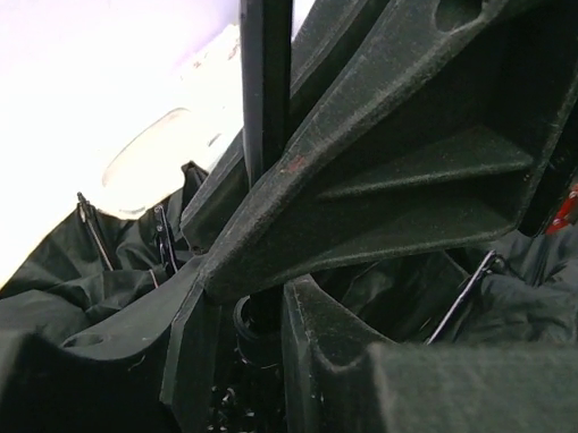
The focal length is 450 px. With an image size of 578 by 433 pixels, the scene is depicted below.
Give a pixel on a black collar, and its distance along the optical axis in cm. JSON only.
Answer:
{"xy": [257, 333], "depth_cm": 14.2}

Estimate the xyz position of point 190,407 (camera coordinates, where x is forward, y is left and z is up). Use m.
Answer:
(0.095, 0.021, -0.041)

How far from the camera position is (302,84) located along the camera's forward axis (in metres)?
0.096

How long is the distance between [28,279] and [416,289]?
8.68 inches

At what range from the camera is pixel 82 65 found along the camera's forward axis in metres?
0.591

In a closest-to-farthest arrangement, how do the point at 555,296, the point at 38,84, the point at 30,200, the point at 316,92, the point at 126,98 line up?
the point at 316,92 → the point at 555,296 → the point at 38,84 → the point at 30,200 → the point at 126,98

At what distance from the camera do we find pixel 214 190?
108mm

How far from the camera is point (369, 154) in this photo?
93 mm

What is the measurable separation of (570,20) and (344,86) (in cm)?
4.0

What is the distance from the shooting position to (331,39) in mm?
94

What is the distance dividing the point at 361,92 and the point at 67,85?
613 mm

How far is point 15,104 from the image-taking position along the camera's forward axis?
528mm

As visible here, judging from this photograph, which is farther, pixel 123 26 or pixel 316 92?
pixel 123 26

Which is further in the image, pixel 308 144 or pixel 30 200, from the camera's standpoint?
pixel 30 200

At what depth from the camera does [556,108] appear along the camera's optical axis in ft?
0.293

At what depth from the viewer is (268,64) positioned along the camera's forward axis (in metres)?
0.080

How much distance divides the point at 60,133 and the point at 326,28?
611 mm

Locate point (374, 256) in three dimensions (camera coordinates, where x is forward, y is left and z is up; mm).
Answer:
(110, -21, -10)
